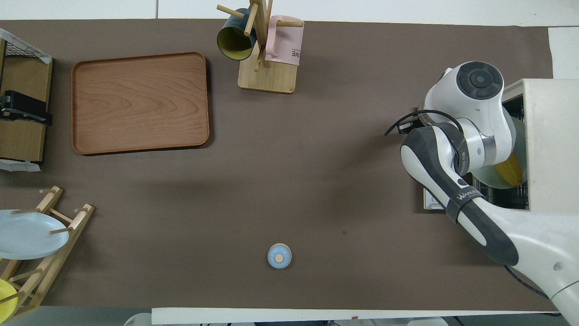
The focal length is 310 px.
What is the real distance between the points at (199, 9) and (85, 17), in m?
0.327
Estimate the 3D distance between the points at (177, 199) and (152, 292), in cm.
24.9
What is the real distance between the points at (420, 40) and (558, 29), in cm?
40.1
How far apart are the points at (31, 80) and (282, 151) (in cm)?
71.6
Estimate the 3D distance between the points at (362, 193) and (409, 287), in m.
0.275
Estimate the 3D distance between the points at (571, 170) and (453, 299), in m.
0.413
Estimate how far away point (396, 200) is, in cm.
84.4
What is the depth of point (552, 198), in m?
0.650
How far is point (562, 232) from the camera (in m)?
0.369
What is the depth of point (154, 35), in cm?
88.1
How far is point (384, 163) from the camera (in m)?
0.849
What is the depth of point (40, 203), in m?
0.814
